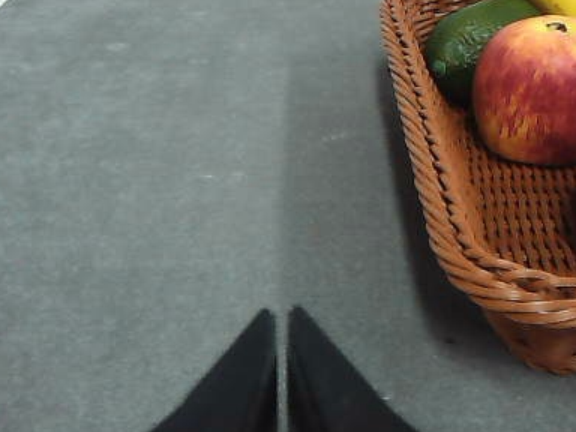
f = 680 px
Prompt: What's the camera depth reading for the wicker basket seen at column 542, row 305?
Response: The range from the camera to the wicker basket seen at column 542, row 305 is 21 centimeters.

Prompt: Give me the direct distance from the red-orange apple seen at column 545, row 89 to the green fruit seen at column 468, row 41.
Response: The vector from the red-orange apple seen at column 545, row 89 to the green fruit seen at column 468, row 41 has a length of 7 centimeters.

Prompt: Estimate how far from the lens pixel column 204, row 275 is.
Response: The range from the camera to pixel column 204, row 275 is 31 centimeters.

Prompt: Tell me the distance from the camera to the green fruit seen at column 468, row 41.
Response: Along the camera's viewing axis, the green fruit seen at column 468, row 41 is 37 centimeters out.

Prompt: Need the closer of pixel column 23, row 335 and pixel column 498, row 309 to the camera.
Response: Weighing pixel column 23, row 335 against pixel column 498, row 309 for camera distance, the nearer is pixel column 498, row 309.

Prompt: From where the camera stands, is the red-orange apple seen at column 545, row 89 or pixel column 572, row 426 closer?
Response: Between the red-orange apple seen at column 545, row 89 and pixel column 572, row 426, the one closer to the camera is pixel column 572, row 426.

